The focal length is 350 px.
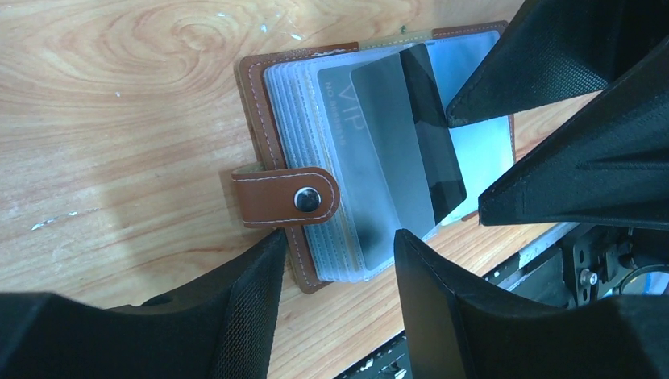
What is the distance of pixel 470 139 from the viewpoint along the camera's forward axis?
0.624 feet

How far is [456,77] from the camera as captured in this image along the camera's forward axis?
0.179m

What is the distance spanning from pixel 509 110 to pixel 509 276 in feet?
0.414

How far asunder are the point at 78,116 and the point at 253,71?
0.062 m

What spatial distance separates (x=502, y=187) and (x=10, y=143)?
0.158 meters

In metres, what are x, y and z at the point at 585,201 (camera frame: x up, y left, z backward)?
(-0.004, -0.084, -0.114)

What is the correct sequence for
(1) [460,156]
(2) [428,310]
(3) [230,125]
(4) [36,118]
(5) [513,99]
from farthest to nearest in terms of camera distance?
1. (1) [460,156]
2. (5) [513,99]
3. (3) [230,125]
4. (4) [36,118]
5. (2) [428,310]

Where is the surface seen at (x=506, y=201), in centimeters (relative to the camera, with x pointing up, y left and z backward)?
(-0.4, -5.9, -11.8)

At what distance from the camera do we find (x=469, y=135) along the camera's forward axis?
0.622 feet

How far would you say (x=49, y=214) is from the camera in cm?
11.4

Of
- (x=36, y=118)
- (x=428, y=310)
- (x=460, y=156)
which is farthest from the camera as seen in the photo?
(x=460, y=156)

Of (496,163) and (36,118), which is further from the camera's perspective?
(496,163)

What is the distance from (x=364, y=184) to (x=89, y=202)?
10.0 cm

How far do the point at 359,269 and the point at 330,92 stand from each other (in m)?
0.074

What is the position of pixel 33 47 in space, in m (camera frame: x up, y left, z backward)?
(0.044, 0.093, -0.108)

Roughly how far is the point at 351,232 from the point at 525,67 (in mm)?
109

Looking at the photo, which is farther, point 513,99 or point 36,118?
point 513,99

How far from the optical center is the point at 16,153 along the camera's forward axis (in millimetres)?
109

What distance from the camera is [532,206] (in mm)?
118

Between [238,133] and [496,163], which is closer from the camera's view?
[238,133]

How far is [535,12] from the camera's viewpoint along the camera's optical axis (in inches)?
5.60

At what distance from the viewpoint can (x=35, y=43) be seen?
0.356ft

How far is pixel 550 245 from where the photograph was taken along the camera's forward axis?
0.860ft
